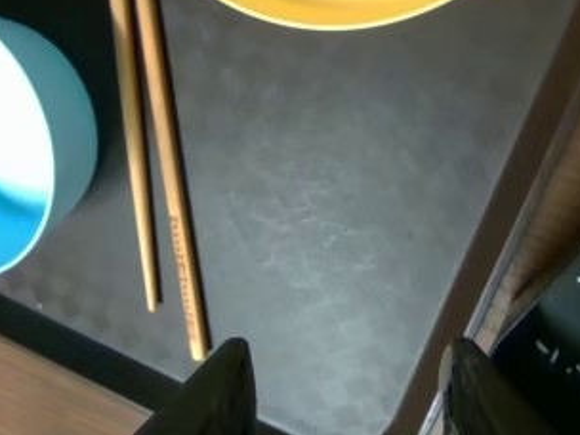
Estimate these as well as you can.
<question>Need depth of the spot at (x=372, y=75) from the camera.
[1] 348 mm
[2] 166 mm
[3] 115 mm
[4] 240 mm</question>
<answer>4</answer>
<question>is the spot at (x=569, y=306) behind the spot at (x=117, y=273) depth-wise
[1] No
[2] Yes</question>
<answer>1</answer>
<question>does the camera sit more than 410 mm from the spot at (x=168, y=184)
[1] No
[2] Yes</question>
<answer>1</answer>
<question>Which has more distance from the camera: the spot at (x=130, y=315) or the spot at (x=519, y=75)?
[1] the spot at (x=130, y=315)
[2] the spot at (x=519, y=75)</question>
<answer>1</answer>
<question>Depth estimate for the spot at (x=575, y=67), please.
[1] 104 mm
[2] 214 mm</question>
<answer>2</answer>
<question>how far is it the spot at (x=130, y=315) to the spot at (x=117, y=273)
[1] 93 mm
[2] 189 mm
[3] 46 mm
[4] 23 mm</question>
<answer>4</answer>
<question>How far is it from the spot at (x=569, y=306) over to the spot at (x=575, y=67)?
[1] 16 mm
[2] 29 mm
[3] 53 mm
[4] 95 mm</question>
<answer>4</answer>
